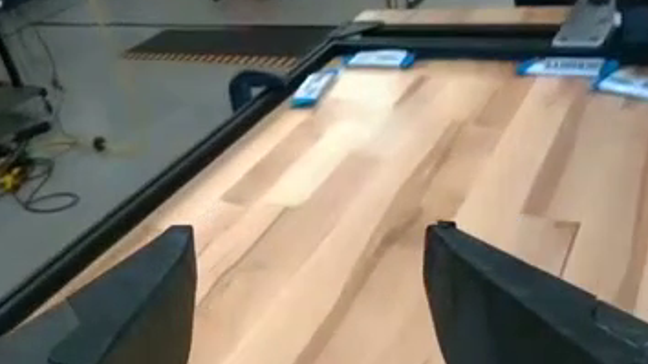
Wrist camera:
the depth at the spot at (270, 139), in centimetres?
I'd estimate 65.3 centimetres.
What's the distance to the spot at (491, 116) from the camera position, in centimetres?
The camera is 60.9 centimetres from the spot at (491, 116).
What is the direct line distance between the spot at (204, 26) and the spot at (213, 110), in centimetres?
Approximately 139.1 centimetres.
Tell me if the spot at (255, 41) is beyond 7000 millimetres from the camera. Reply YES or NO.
NO.
